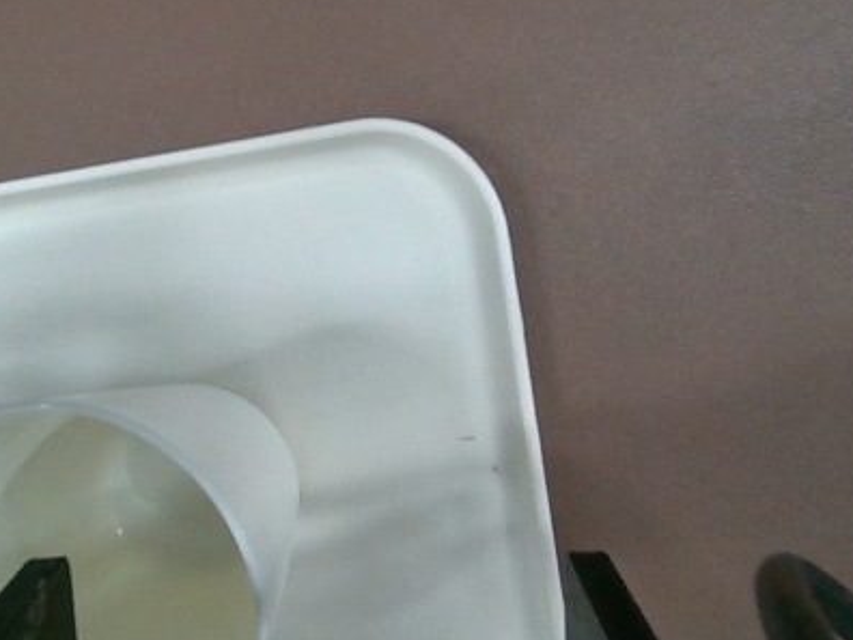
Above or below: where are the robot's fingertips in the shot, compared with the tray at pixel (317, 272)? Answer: below
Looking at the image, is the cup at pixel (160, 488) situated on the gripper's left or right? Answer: left
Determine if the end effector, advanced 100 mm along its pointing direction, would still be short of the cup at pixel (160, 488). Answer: no
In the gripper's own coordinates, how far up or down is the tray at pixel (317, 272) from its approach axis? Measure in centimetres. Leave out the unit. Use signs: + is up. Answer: 5.1
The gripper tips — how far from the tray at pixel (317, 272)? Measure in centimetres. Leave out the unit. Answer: 8.1
